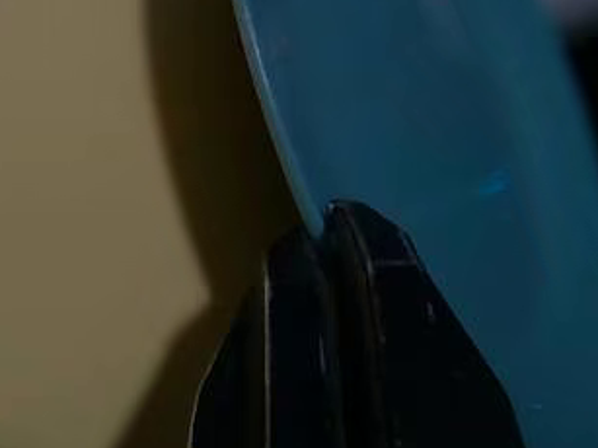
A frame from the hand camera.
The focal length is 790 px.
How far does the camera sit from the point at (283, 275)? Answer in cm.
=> Approximately 9.1 centimetres.
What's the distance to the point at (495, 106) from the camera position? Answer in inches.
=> Approximately 9.0 inches.
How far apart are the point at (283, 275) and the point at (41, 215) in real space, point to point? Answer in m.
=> Approximately 0.036 metres.
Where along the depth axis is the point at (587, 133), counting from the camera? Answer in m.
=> Approximately 0.254 metres.
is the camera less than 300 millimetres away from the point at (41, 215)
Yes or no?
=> Yes.
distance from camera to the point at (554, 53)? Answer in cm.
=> Approximately 24.9 centimetres.
